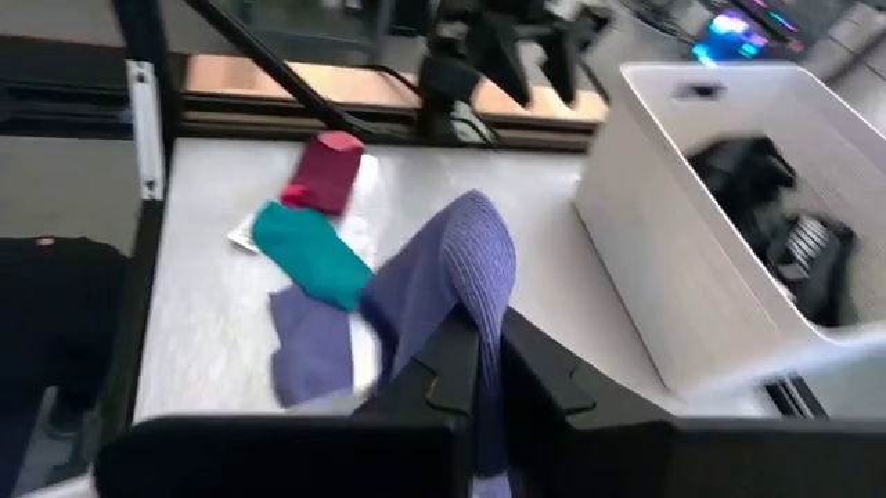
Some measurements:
- What width must the gripper clear to close on the purple garment at (312,364)?
- 70 mm
- Longest visible extent of the purple garment at (312,364)?
- 107 mm
- How far does the cloth at (294,234) lie from the point of view of this shot?
- 520 mm
